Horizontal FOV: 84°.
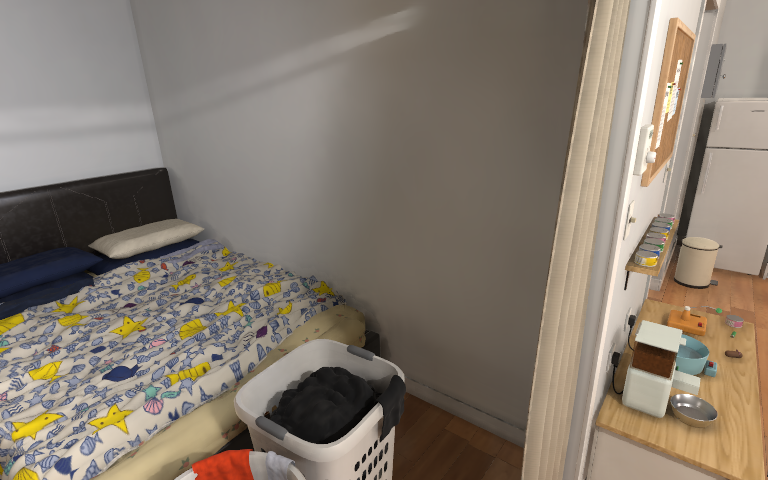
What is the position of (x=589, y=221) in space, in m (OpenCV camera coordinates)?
(0.534, -0.048, 1.102)

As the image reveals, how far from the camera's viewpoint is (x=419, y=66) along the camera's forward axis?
179.4 cm

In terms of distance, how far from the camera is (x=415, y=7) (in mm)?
1730

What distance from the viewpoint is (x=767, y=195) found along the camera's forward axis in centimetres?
339.7

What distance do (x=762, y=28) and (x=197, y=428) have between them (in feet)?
16.540

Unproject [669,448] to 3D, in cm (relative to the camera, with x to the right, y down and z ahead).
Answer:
(93.0, 67.9, 138.2)

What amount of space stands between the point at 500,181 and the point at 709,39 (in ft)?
7.640

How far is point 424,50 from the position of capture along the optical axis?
1759mm

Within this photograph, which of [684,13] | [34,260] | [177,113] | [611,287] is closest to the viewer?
[611,287]

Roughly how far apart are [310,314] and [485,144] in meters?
1.276

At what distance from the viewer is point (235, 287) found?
2476mm

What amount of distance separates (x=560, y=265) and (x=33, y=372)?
2.100 m

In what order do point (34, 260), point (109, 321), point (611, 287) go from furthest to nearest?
1. point (34, 260)
2. point (109, 321)
3. point (611, 287)

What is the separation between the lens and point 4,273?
2433 millimetres

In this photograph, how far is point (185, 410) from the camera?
165.4 centimetres

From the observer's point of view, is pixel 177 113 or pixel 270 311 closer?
pixel 270 311

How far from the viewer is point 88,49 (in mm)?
2920

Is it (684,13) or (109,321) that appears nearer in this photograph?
(684,13)

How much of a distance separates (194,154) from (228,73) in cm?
78.3

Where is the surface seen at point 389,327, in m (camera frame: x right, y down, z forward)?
(0.031, 0.488, 2.366)

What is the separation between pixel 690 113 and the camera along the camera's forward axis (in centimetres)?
301.9

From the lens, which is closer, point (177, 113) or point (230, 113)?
point (230, 113)

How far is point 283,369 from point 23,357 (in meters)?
1.289
